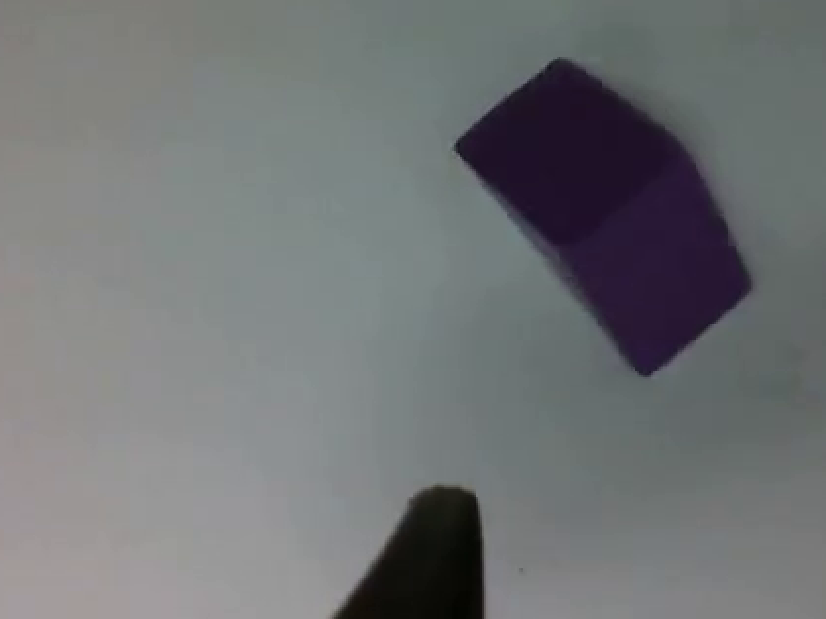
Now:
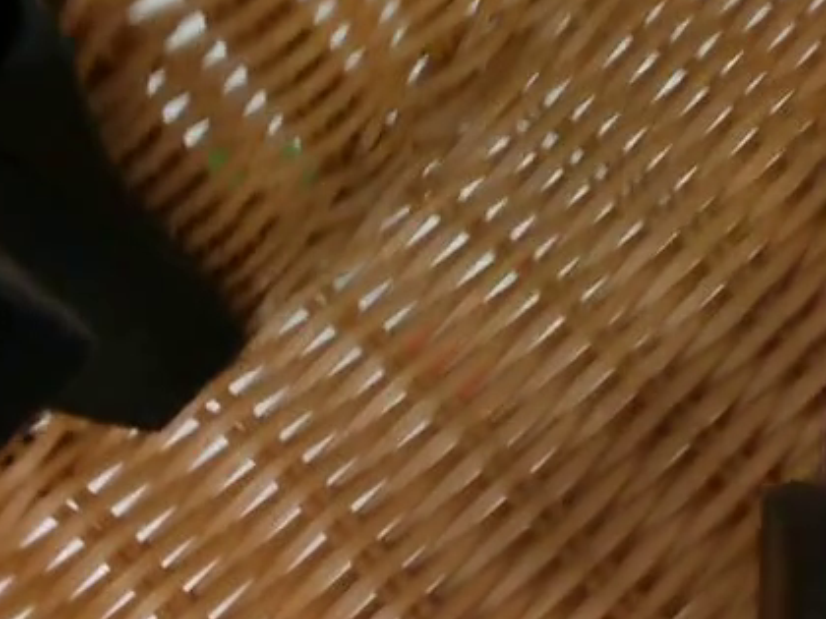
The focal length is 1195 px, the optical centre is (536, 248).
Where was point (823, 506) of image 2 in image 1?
on the gripper
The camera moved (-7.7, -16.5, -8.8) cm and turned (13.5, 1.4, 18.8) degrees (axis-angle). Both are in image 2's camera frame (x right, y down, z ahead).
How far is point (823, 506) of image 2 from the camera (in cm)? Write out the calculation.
In image 1: it moves with the camera, so can't triangulate
Depth by eye ≈ 10.8 cm
